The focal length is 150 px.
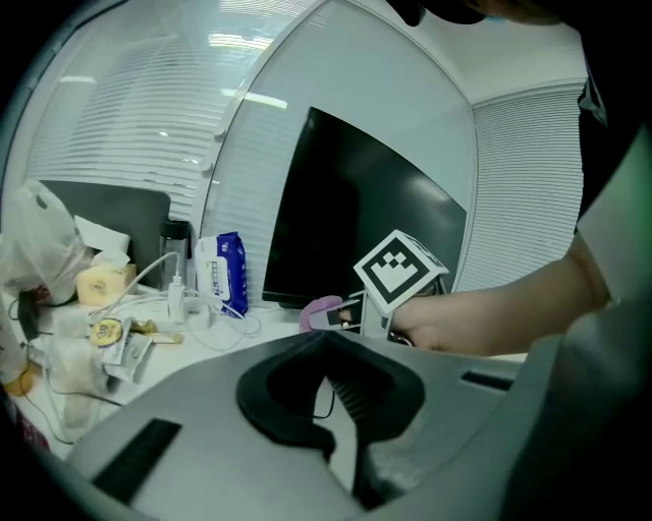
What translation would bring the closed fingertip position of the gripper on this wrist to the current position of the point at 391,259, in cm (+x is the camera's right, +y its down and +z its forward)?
(5.7, -5.4, 3.5)

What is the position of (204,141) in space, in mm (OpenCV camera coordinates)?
(-296, -289, 260)

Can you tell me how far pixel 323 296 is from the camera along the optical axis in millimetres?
290

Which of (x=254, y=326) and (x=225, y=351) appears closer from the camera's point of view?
(x=225, y=351)

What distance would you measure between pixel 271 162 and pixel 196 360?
0.455 metres

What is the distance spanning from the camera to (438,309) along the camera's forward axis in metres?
0.128

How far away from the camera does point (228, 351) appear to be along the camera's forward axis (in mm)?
225

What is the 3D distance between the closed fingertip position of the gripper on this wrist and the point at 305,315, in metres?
0.154

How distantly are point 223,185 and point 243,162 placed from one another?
7.8cm

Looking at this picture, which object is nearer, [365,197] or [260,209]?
[365,197]

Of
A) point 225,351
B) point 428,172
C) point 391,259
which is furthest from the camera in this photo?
point 428,172

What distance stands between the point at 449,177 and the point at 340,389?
3.277 feet

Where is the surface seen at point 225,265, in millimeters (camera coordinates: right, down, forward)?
(-213, 10, 294)

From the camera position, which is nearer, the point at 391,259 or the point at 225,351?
the point at 391,259

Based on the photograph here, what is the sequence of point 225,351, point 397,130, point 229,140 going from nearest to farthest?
point 225,351, point 229,140, point 397,130

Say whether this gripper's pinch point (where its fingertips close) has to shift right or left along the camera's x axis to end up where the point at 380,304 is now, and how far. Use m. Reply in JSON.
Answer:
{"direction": "right", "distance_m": 0.044}

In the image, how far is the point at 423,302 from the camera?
0.139 metres

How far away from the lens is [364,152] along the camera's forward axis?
0.260 m

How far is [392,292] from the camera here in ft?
0.442

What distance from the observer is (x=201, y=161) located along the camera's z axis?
0.886 ft

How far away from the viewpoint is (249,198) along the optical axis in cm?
34.8

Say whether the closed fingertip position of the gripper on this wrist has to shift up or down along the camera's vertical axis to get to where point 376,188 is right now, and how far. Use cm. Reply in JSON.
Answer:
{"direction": "up", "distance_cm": 19.7}

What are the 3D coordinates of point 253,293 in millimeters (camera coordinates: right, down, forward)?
(-197, 90, 390)

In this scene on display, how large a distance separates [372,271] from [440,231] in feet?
1.258

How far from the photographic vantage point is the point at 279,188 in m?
0.371

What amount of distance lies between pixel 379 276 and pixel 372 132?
0.545 meters

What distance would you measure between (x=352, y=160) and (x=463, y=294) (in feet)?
0.899
